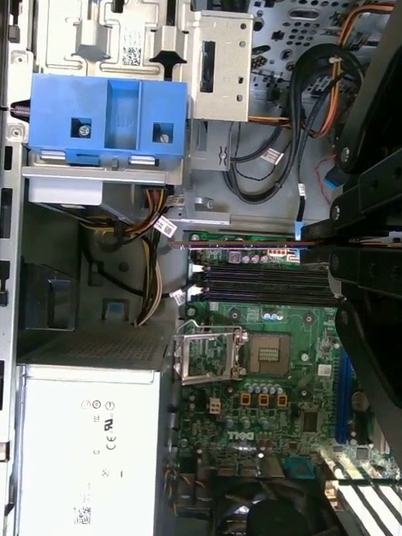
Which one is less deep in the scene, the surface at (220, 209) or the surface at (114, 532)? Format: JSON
{"value": "surface at (114, 532)"}
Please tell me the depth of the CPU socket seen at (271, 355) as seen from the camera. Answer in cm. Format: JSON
{"value_cm": 33.6}
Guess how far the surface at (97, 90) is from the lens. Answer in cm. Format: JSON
{"value_cm": 17.8}
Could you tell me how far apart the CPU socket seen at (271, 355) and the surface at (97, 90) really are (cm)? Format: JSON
{"value_cm": 27.2}
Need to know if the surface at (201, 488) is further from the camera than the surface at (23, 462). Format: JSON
{"value": true}
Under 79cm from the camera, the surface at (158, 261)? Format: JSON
{"value": true}
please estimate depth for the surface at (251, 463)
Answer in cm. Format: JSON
{"value_cm": 33.8}
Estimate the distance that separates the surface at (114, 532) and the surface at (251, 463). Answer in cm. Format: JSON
{"value_cm": 18.3}
